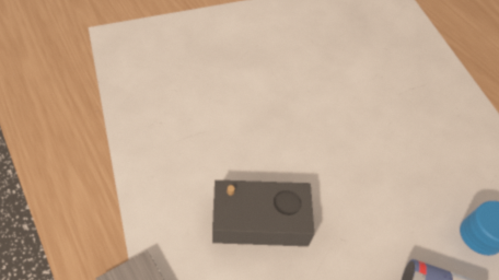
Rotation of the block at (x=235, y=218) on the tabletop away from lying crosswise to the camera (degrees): 0 degrees
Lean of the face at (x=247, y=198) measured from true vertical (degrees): 90 degrees
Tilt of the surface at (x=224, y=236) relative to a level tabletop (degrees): 90 degrees
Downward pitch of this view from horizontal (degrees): 55 degrees
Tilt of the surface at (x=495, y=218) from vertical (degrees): 90 degrees
